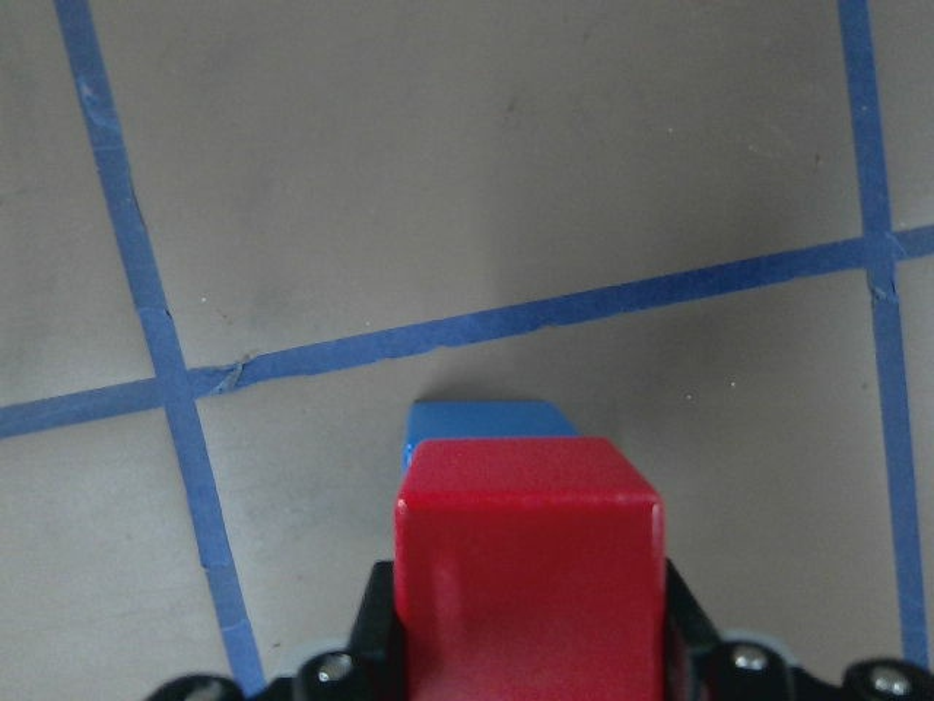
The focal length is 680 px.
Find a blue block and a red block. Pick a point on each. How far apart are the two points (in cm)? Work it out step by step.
Blue block: at (432, 419), depth ≈ 20.8 cm
Red block: at (530, 539), depth ≈ 12.2 cm
Offset in the image plane ≈ 2.6 cm
Depth offset = 20.8 - 12.2 = 8.6 cm
Total distance = √(offset in the image plane² + depth offset²) = √(2.6² + 8.6²) = 9.0 cm
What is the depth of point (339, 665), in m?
0.107
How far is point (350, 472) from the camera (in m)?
0.225
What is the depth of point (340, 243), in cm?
21.4
